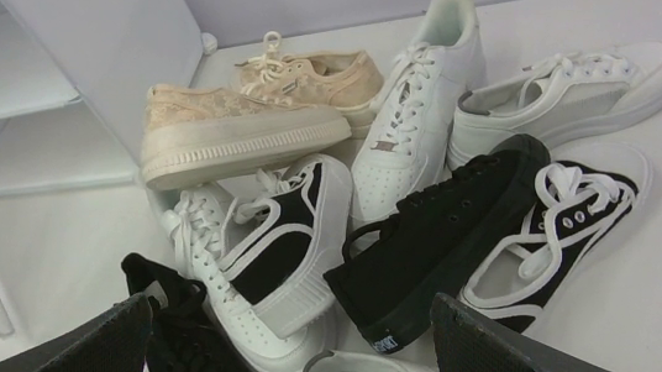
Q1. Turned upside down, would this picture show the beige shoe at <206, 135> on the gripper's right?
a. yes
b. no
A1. a

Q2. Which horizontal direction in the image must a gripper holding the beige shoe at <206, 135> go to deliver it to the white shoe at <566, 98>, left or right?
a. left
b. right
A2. b

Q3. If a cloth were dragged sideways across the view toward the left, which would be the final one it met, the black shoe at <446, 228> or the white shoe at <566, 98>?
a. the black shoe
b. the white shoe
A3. a

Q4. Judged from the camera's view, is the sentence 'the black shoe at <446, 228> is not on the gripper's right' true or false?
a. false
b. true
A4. a

